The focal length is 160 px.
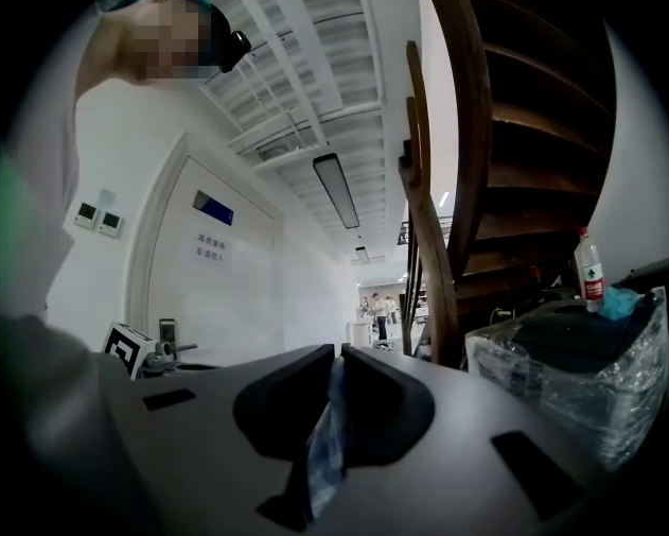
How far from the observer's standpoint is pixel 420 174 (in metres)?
0.981

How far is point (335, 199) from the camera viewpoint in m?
1.547

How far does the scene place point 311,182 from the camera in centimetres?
172.1

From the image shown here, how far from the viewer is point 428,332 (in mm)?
1472

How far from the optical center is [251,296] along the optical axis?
106.0cm

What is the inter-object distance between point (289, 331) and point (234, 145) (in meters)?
1.632

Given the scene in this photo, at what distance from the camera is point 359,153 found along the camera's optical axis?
53.33 inches

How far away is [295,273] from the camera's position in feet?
5.561

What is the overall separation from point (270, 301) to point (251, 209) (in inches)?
29.66

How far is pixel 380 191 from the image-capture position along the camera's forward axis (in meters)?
1.938

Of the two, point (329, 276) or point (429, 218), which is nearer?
point (429, 218)

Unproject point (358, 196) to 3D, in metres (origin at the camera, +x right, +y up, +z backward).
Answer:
(0.326, 0.958, -2.036)

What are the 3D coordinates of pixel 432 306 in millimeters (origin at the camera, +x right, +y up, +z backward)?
(615, -242, -902)

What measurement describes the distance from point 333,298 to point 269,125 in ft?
8.499

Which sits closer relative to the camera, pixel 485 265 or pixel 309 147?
pixel 485 265

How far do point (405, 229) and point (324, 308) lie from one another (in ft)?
12.972

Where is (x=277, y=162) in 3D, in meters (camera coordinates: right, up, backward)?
(-0.464, 0.845, -1.119)

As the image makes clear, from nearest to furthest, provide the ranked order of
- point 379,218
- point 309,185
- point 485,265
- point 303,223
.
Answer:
point 485,265 < point 309,185 < point 303,223 < point 379,218

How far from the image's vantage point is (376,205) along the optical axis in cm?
223.0

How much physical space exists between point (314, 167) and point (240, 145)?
0.594 metres

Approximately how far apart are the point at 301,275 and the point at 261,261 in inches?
26.38

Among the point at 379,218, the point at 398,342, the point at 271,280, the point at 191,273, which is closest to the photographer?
the point at 191,273

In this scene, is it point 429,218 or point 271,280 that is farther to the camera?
point 271,280
